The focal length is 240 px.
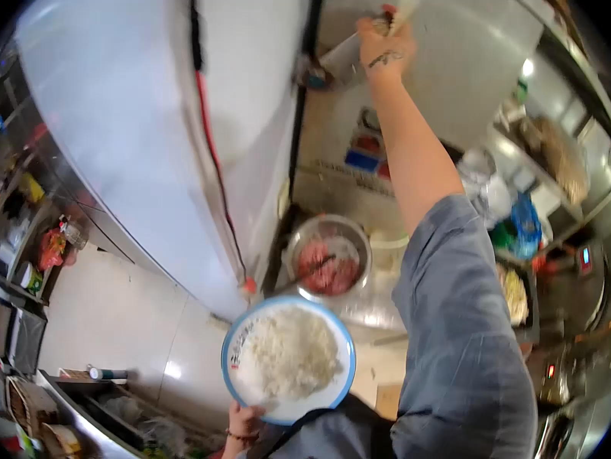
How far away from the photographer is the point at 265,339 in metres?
0.396

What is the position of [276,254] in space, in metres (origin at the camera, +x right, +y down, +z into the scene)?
(-0.106, 0.093, 0.861)

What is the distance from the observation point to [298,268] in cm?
69.7

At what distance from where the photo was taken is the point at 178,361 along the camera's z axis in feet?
4.139

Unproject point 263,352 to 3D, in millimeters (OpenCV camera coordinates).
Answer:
(-74, 217, 373)

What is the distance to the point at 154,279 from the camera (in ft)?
4.801

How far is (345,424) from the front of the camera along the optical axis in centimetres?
21.1

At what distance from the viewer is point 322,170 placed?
0.596 m

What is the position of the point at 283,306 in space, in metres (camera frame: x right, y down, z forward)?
(-0.042, 0.150, 0.441)

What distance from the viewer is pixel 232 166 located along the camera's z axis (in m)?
0.245

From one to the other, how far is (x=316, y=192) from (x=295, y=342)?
0.443 m

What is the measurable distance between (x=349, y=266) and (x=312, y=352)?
353 mm

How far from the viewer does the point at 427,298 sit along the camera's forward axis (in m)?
0.188

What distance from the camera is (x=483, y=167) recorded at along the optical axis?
0.624 m
